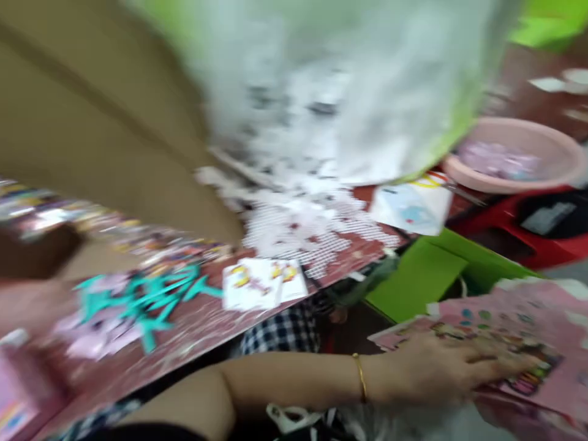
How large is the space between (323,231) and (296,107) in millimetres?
307

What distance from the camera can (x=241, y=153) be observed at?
0.478m

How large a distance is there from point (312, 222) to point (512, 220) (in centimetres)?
61.4

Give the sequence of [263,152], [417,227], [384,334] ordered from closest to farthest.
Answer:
1. [384,334]
2. [417,227]
3. [263,152]

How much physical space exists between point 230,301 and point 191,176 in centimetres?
30.8

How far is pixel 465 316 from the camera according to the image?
292 millimetres

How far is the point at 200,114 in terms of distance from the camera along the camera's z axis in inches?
17.18

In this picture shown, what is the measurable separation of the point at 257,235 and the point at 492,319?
469 mm

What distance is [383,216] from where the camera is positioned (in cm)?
38.5

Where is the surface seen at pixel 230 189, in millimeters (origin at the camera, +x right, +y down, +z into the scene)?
(-123, -84, 444)

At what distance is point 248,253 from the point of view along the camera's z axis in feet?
1.446

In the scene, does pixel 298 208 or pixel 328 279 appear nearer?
pixel 328 279

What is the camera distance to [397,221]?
369mm

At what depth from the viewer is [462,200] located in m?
0.351

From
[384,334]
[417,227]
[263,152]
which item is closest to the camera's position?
[384,334]

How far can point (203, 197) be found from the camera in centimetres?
41.4

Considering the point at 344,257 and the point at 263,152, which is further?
the point at 263,152

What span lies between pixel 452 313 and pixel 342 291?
30.5 cm

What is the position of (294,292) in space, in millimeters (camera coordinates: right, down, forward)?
(4, 172, 362)

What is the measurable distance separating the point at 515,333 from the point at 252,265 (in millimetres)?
444

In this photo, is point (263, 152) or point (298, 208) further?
point (263, 152)

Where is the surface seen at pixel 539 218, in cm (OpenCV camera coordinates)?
(63.0, -0.6, 36.5)

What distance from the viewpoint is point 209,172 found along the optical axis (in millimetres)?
422
